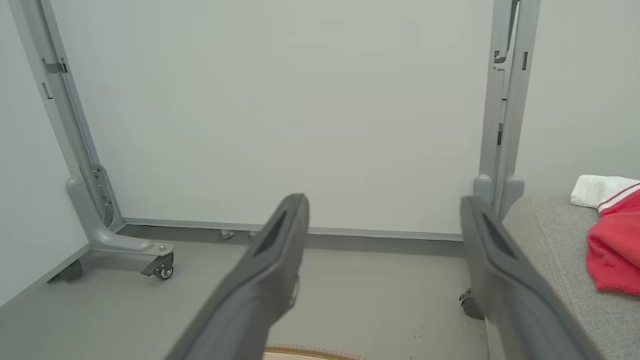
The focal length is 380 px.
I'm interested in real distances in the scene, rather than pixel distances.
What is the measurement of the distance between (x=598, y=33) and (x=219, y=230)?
40.84 inches

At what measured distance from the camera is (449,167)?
32.37 inches

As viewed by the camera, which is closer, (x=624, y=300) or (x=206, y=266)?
(x=624, y=300)

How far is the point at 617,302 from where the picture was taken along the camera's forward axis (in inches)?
11.97

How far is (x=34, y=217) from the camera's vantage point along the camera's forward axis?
0.869m

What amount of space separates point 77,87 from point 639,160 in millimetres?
1277

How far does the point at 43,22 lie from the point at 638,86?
1.260 meters

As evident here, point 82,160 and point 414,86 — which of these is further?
point 82,160

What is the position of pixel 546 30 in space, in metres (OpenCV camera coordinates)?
(0.425, -0.281, 0.662)

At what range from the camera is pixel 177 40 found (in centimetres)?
86.3

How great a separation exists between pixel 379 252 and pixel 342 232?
0.113m

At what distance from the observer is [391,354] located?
2.267ft

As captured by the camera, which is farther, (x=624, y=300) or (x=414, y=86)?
(x=414, y=86)

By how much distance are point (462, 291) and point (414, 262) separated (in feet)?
0.472

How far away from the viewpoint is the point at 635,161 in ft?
2.315

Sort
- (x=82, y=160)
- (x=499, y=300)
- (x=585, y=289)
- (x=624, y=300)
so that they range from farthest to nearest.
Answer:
(x=82, y=160), (x=585, y=289), (x=624, y=300), (x=499, y=300)

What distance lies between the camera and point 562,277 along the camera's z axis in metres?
0.364

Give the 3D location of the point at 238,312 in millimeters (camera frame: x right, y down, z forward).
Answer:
(-15, 26, 76)

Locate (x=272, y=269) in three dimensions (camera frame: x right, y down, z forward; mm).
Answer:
(-10, 20, 87)

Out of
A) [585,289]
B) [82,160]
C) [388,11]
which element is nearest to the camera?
[585,289]

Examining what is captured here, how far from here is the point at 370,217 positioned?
92.4cm

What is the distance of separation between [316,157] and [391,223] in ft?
0.792

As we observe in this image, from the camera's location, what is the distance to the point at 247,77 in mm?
858
